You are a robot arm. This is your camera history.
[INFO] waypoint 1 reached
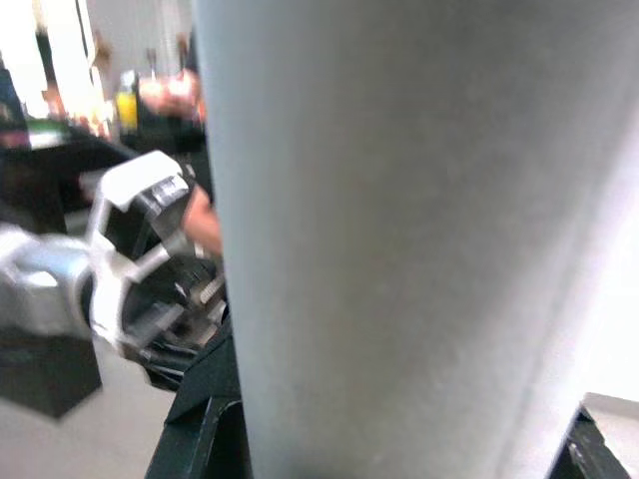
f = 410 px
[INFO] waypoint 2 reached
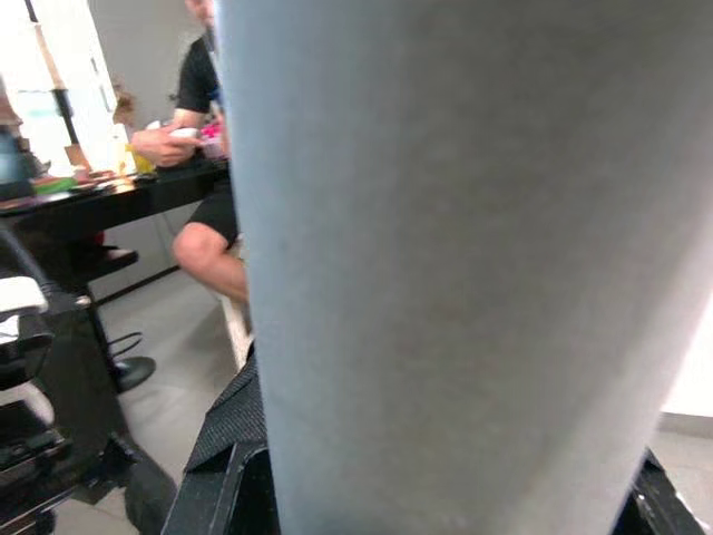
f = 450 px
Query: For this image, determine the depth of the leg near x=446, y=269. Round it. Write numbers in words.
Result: Five centimetres.
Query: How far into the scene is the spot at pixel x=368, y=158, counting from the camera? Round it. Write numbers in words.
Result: Five centimetres.
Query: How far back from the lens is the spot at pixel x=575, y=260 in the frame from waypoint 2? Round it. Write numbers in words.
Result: Five centimetres.
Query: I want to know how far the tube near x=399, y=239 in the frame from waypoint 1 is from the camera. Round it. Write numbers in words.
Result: Five centimetres.
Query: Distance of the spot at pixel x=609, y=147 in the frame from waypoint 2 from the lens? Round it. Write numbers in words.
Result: Four centimetres.
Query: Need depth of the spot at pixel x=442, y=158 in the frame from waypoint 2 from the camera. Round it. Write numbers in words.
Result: Five centimetres.
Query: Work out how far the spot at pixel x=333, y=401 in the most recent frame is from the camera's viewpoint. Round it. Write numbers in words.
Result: Six centimetres.
